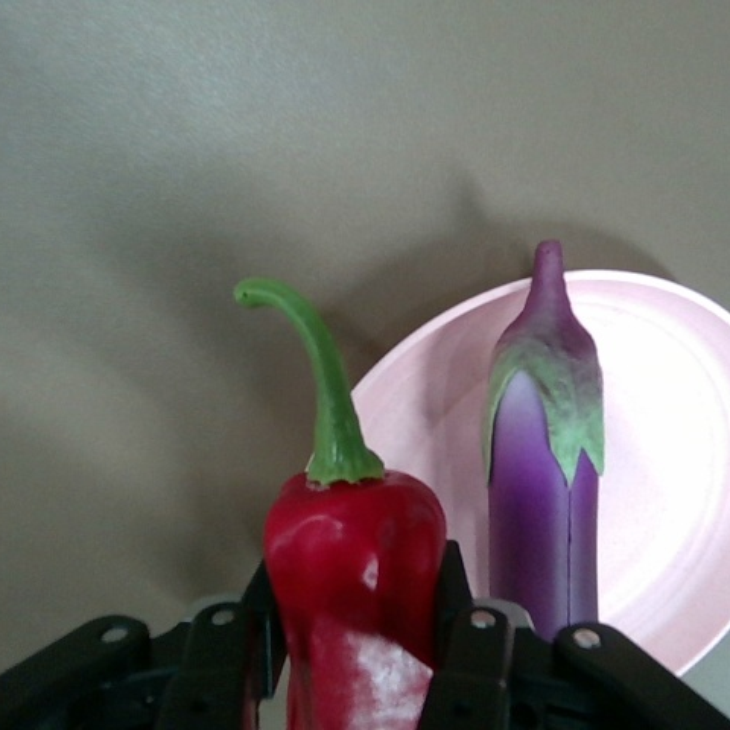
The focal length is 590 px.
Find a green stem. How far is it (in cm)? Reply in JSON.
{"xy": [341, 455], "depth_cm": 13.1}
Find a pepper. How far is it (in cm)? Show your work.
Position in the image: (355, 528)
Edges: (272, 510), (432, 492)
Apparent size = sqrt((432 - 272)^2 + (510 - 492)^2) = 161 px
Actual size ≈ 3.5 cm
Depth = focal length * actual size / apparent size = 590 * 3.5 / 161 = 12.8 cm
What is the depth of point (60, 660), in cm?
10.0
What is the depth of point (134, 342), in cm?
19.4
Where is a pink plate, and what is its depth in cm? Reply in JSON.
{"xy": [703, 441], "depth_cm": 24.3}
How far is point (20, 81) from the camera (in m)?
0.17
